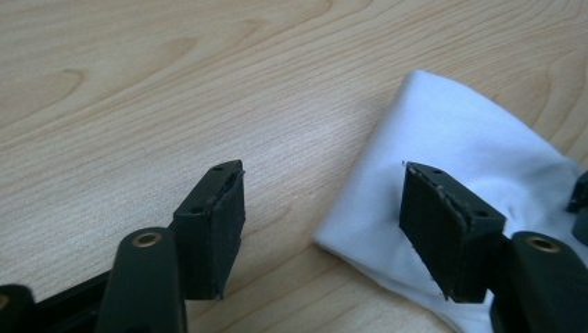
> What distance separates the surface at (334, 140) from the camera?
137 mm
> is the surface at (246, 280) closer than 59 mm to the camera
No
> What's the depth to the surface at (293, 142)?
133 mm
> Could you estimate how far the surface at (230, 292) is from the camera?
104 mm
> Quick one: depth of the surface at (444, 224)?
72 mm
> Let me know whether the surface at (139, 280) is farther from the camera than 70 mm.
No
